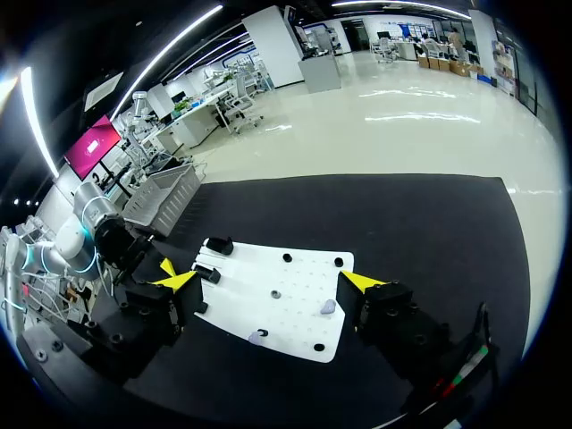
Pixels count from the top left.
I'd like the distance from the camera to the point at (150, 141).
356 centimetres or so.

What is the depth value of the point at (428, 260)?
Approximately 20 centimetres.

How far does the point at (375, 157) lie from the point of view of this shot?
It's about 145 centimetres away.

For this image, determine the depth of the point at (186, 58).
The camera is 378 centimetres from the point at (186, 58).

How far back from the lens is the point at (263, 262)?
Depth: 30 centimetres.

